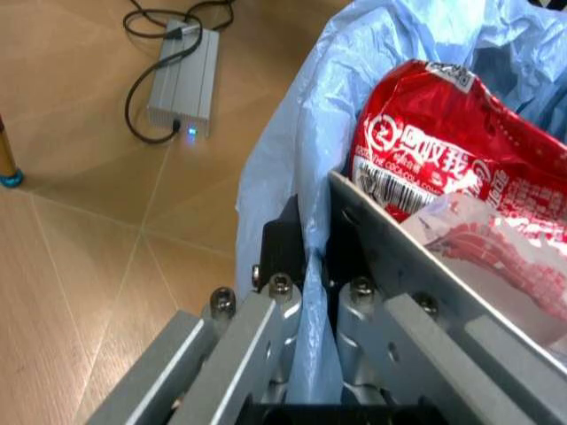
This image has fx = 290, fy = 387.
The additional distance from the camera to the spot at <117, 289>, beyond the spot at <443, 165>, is 41.7 cm.
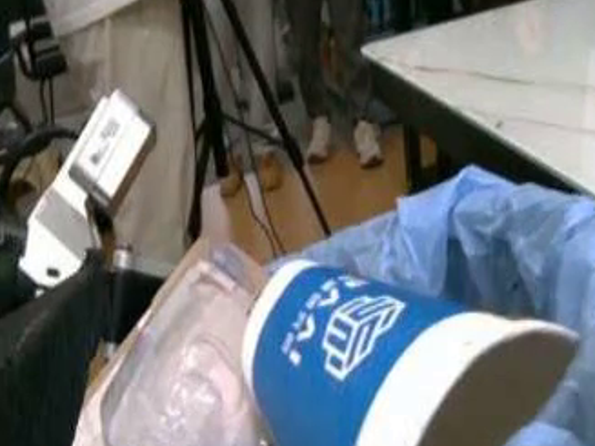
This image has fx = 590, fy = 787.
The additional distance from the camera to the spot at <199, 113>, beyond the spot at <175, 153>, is 34.4 cm.
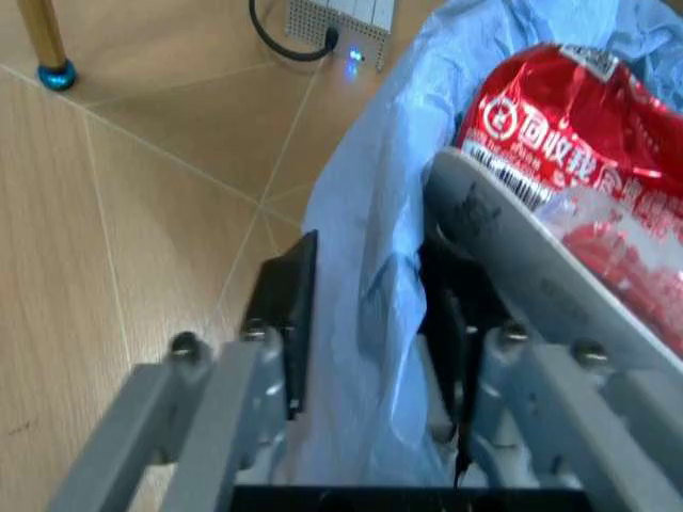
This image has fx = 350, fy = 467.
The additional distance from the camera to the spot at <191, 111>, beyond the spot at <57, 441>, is 12.0 cm.
